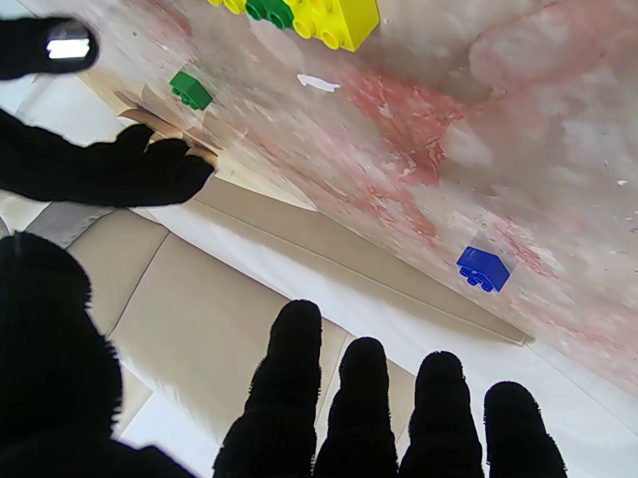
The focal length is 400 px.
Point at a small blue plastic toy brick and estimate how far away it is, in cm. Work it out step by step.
Pixel: (485, 270)
Opposite edges: (458, 259), (507, 280)
Span in pixels = √((507 - 458)² + (280 - 259)²) = 53 px
Real span ≈ 4.2 cm
Depth = focal length × real span / span in pixels = 400 × 4.2 / 53 = 31.7 cm
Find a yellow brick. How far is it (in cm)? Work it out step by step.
Pixel: (335, 17)
Opposite edges: (293, 23), (378, 23)
Span in pixels = 378 - 293 = 85 px
Real span ≈ 3.5 cm
Depth = focal length × real span / span in pixels = 400 × 3.5 / 85 = 16.5 cm
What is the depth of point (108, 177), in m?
0.217
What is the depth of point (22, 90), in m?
0.931
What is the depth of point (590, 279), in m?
0.251
